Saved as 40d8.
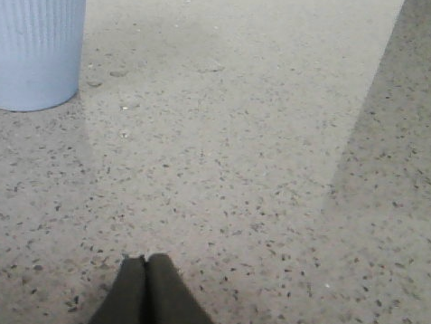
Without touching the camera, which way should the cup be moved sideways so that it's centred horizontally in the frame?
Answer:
right
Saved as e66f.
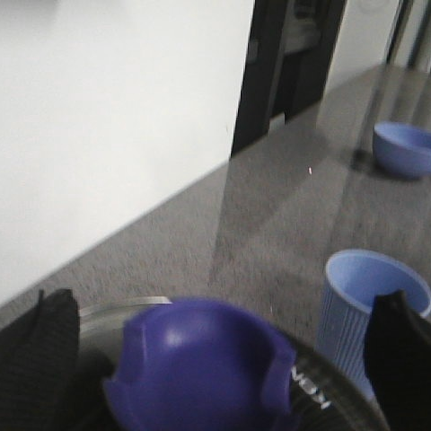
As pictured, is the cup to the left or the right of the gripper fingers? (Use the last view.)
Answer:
right
